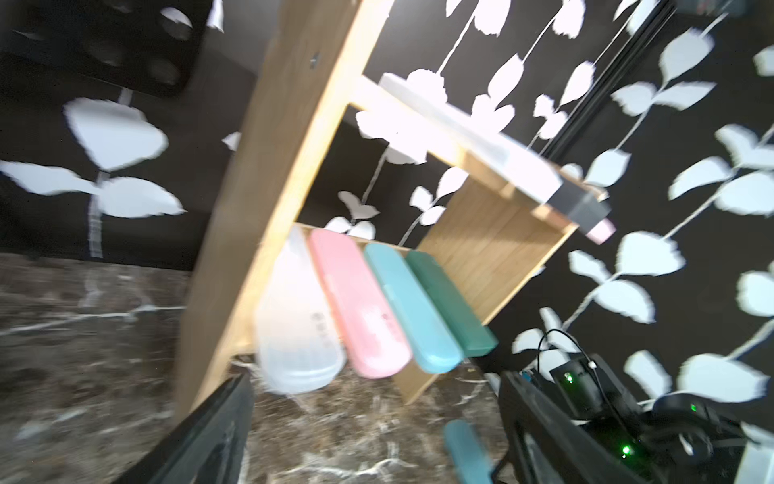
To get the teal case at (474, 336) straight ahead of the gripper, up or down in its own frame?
Down.
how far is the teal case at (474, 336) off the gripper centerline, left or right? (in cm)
13.7 cm to the right.
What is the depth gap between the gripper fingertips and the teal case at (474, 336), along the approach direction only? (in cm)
22.6 cm.
